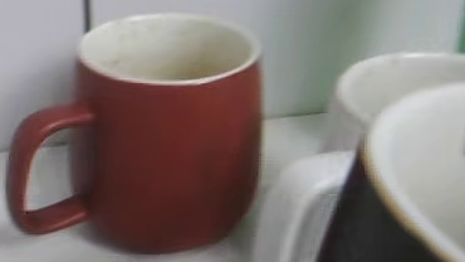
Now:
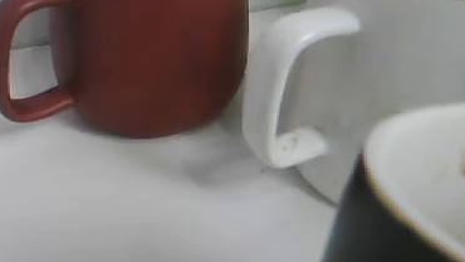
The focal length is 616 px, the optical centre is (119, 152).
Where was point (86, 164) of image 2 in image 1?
out of view
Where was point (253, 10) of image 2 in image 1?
[267, 121]
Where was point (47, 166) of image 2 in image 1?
out of view
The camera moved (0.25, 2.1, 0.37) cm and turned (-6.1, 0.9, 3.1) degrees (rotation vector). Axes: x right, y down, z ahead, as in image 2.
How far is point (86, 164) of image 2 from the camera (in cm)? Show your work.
Match in image 1: out of view, so can't triangulate
Estimated depth: about 25.6 cm
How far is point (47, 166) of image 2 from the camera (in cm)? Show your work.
Match in image 1: out of view, so can't triangulate
Estimated depth: about 25.6 cm
